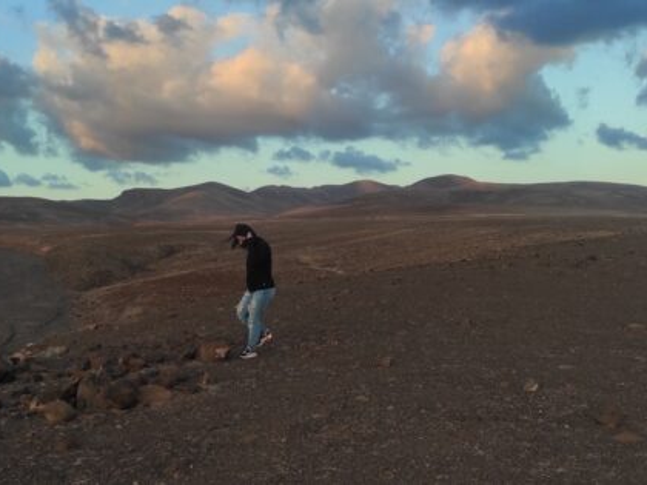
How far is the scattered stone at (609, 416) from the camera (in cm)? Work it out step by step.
Endpoints: (593, 414), (626, 422)
Actual span ≈ 38.5 cm
Span in pixels = √((626 - 593)² + (422 - 414)²) = 34 px
Focal length ≈ 830 px
Depth = focal length × actual span / span in pixels = 830 × 38.5 / 34 = 939.9 cm
